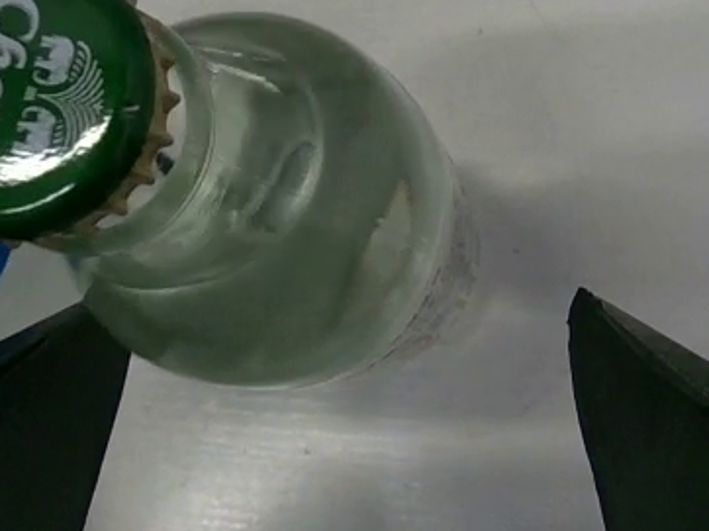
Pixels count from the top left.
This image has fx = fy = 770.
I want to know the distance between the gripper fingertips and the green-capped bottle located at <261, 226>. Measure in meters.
The green-capped bottle located at <261, 226> is located 0.058 m from the end effector's fingertips.
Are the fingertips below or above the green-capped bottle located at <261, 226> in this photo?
The fingertips appear below the green-capped bottle located at <261, 226> in the photo.
